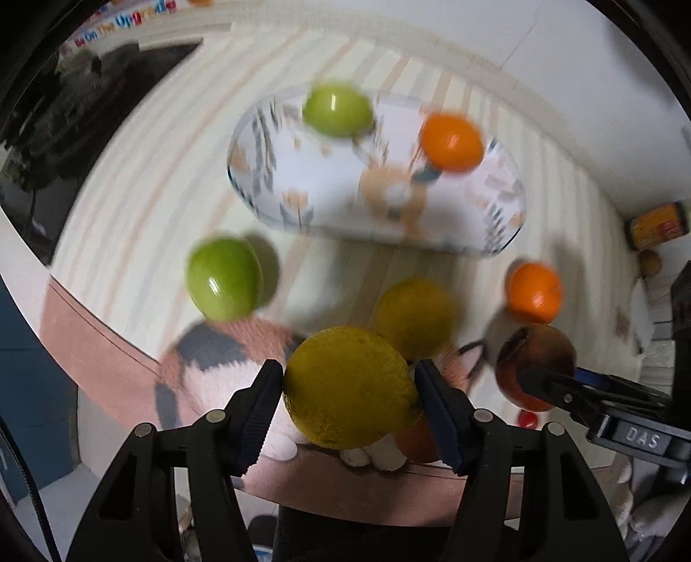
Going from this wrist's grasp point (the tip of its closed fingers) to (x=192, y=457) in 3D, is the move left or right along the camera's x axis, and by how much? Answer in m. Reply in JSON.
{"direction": "left", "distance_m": 0.040}

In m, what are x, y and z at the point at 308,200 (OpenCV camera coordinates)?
(-0.031, -0.074, 0.200)

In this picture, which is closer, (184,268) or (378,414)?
(378,414)

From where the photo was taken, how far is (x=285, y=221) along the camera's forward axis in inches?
7.10

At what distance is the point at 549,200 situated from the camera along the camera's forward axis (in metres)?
0.252

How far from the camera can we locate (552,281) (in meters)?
0.183

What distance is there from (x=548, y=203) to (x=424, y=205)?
195 mm

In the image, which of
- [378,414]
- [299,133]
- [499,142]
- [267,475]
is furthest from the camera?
[499,142]

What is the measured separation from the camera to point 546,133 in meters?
0.268

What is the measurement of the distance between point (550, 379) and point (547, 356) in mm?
21

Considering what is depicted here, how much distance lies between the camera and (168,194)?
0.637 ft

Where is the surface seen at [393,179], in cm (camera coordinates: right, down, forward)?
(4.1, -10.0, 21.4)

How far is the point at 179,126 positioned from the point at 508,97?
430 mm

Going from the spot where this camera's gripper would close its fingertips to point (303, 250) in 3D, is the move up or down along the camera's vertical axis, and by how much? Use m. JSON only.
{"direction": "up", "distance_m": 0.069}

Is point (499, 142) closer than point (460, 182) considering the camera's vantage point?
No

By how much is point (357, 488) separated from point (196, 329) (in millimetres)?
192

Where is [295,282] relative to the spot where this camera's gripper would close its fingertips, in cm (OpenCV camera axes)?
(-4.0, -4.3, 7.0)

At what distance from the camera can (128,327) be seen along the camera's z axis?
176 mm

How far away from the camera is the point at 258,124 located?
19.1 centimetres

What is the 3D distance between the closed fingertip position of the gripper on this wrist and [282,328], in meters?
0.082

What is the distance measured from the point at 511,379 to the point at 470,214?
0.493 feet

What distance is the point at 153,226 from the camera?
0.189 m

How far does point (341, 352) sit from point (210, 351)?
5.24 inches

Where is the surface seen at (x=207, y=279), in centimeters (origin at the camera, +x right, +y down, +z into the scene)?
(-8.4, -0.8, 14.4)

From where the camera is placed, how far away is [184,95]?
8.14 inches

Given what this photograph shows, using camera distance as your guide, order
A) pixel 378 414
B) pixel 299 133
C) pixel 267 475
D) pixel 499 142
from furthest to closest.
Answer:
pixel 499 142
pixel 299 133
pixel 267 475
pixel 378 414

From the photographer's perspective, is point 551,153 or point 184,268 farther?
point 551,153
